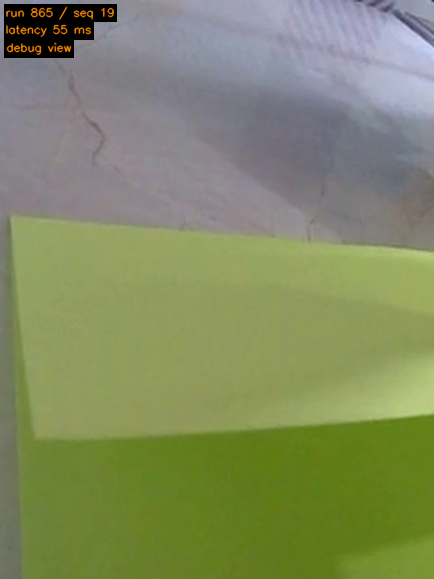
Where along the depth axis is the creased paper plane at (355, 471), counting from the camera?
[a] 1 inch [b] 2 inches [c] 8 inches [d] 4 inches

[d] 4 inches

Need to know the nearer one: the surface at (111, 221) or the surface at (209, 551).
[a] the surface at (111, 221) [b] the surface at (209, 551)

[b] the surface at (209, 551)

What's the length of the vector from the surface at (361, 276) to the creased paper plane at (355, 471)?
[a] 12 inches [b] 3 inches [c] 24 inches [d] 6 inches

[b] 3 inches

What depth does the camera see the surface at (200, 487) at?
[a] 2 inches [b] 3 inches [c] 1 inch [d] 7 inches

[b] 3 inches

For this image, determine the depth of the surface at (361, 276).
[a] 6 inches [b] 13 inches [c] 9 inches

[a] 6 inches

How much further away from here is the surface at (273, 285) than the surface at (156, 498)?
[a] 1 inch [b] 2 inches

[b] 2 inches

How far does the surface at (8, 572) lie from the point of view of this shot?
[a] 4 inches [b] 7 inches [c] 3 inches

[c] 3 inches

